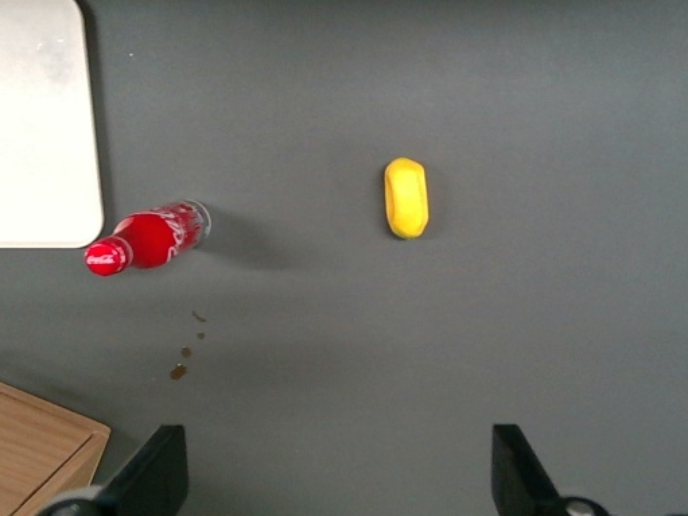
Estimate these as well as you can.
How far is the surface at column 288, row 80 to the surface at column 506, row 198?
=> Around 26.5 cm
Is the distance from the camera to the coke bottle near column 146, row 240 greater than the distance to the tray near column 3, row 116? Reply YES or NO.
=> NO
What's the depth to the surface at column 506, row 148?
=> Around 54.9 cm
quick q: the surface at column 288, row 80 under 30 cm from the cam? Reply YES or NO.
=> NO
